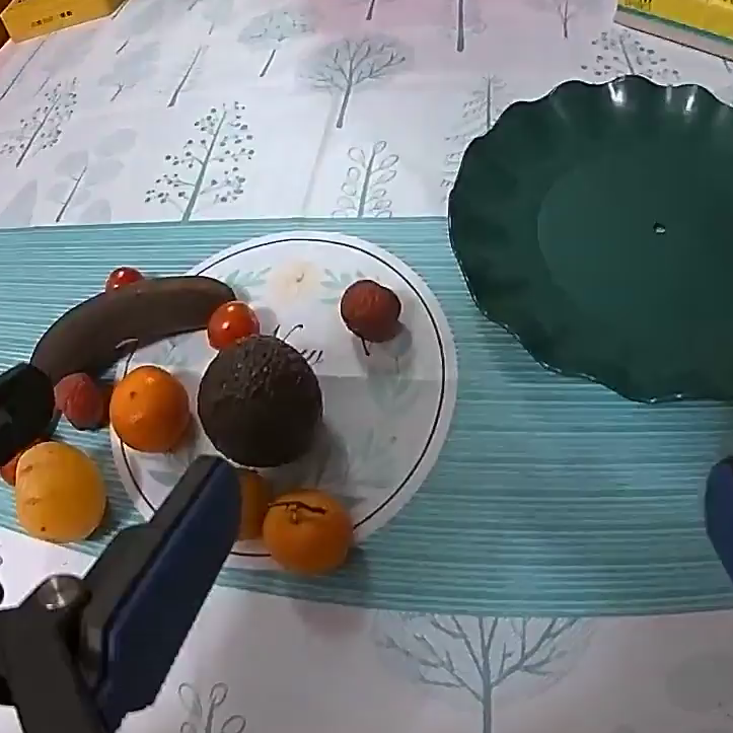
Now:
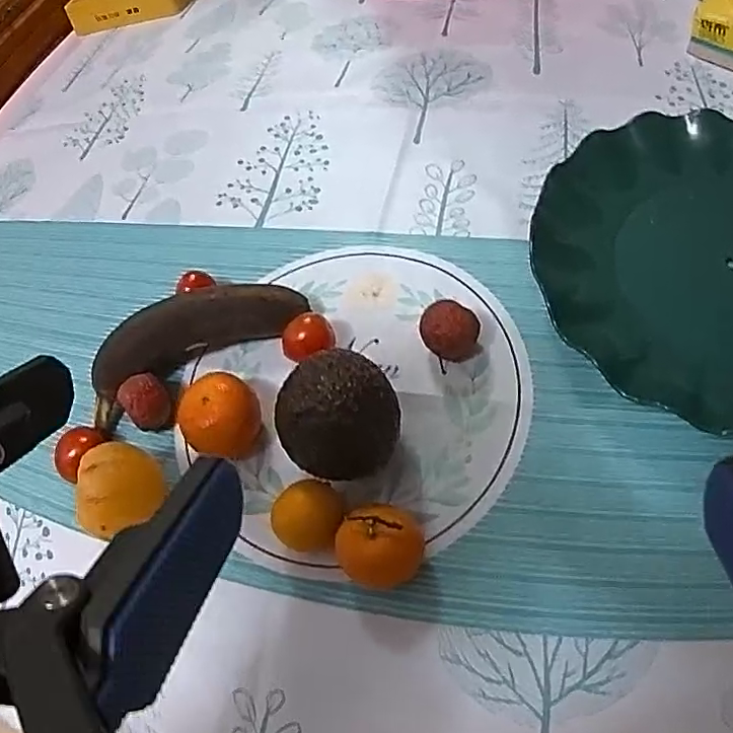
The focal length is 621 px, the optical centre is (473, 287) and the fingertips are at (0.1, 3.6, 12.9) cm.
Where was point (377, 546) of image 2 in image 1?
[304, 531]
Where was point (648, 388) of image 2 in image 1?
[573, 360]
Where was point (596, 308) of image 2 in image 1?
[518, 282]
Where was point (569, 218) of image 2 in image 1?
[488, 192]
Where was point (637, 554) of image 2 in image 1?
[570, 529]
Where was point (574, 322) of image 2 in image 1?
[495, 297]
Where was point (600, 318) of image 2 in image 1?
[522, 292]
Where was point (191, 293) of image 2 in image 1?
[119, 289]
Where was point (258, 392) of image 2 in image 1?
[185, 385]
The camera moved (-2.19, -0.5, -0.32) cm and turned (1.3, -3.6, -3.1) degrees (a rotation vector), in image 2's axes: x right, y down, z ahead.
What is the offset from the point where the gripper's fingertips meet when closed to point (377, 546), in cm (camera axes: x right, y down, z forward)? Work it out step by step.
In image 1: (304, 531)
Lens distortion: too large to triangulate
Depth by eye ≈ 24.7 cm
Right of the camera ≈ -4.1 cm
Down from the camera ≈ 11.1 cm
From the fingertips = (right, down, depth) − fingertips = (-4.1, 11.1, 24.7) − (0.1, 3.6, 12.9) = (-4.2, 7.5, 11.8) cm
Between the fingers? no
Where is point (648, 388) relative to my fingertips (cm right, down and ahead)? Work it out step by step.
In image 1: (573, 360)
Lens distortion: too large to triangulate
Depth by eye ≈ 29.5 cm
Right of the camera ≈ 8.7 cm
Down from the camera ≈ 5.0 cm
From the fingertips = (right, down, depth) − fingertips = (8.7, 5.0, 29.5) − (0.1, 3.6, 12.9) = (8.6, 1.4, 16.6) cm
Between the fingers? no
